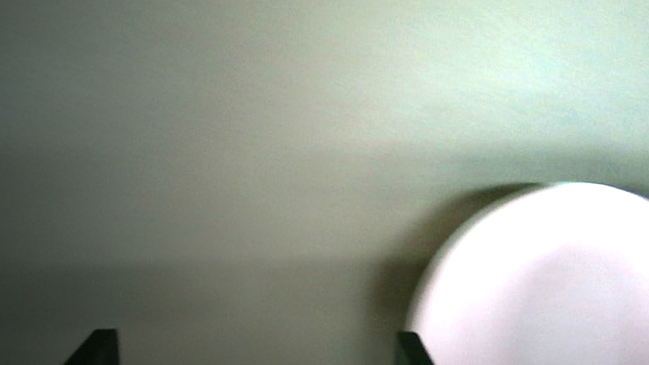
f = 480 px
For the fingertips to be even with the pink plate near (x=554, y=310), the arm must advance 140 mm.
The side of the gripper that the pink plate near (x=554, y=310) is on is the right.
